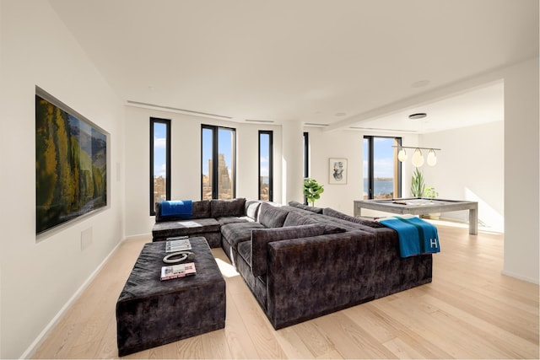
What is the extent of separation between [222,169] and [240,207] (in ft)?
4.59

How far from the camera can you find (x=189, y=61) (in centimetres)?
290

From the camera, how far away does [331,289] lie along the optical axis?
7.07 feet

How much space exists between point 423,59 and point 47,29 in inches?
153

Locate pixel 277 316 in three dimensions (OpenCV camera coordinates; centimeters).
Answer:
(6, 115, 194)

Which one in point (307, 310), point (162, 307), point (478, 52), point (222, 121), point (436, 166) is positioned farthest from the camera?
point (436, 166)

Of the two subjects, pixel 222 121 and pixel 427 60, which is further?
pixel 222 121

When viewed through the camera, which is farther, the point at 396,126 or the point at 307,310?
the point at 396,126

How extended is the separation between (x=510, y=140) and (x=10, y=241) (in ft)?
16.8

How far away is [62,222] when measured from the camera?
85.8 inches

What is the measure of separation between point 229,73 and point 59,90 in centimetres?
190

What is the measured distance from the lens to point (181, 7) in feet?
6.48

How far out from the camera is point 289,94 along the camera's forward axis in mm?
4051

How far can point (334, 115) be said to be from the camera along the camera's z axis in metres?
5.52

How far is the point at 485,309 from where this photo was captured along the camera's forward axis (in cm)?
223

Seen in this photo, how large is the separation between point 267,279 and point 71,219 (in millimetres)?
2060

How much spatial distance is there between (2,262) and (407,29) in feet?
12.1

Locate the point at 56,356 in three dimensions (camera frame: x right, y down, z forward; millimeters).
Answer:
(-1553, 1281, 1673)

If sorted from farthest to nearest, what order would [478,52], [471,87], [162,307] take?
[471,87] > [478,52] > [162,307]

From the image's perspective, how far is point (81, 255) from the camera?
8.55ft

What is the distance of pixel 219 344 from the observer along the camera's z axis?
5.86 feet

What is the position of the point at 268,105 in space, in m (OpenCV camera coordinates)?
(-0.03, -1.52, 4.72)

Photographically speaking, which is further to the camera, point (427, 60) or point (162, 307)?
point (427, 60)
